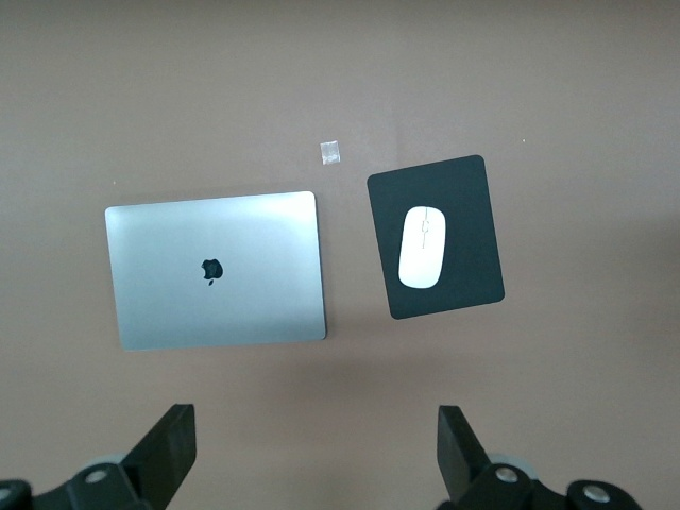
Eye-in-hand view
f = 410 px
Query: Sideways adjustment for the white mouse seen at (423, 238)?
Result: right by 12.1 cm
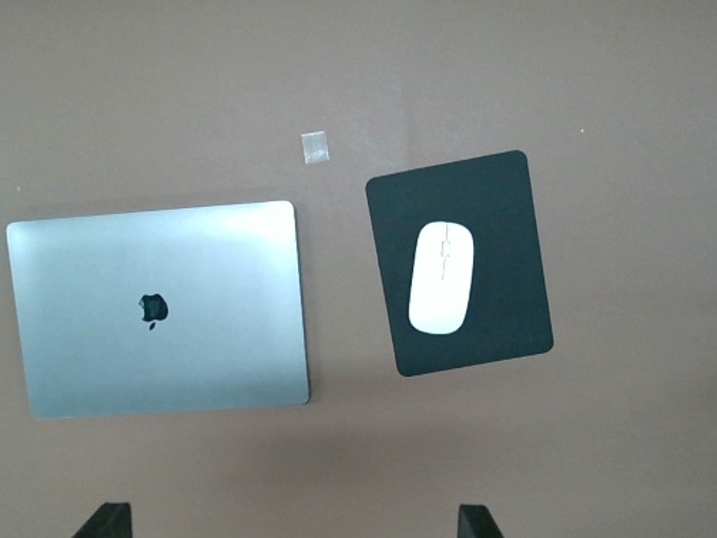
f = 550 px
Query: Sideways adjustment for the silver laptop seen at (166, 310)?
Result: left by 16.1 cm
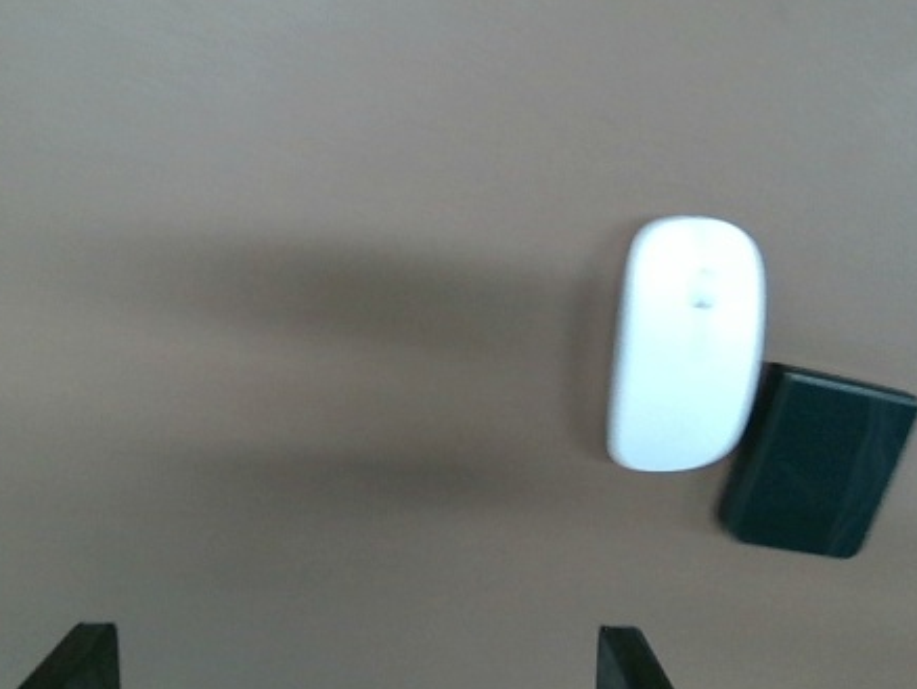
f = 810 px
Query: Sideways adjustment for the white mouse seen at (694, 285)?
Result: right by 12.6 cm
